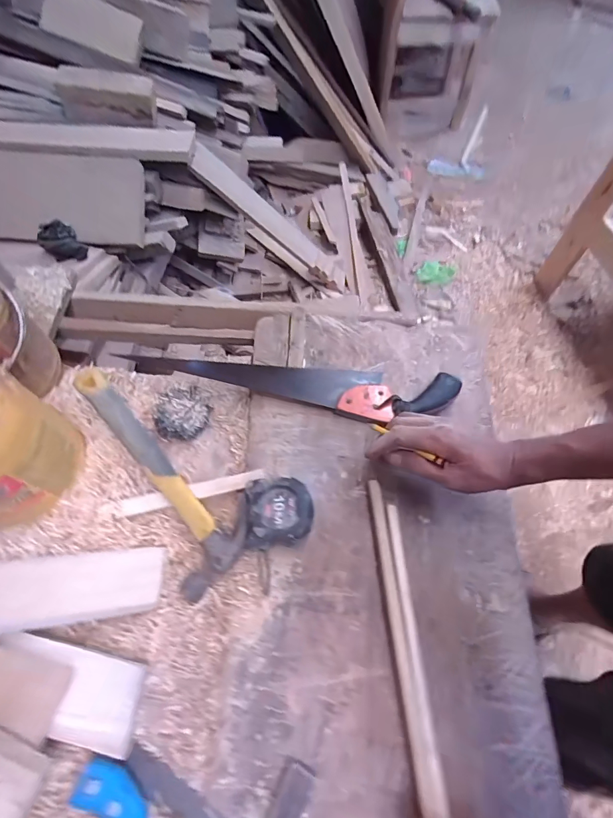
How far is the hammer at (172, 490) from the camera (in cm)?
49.6
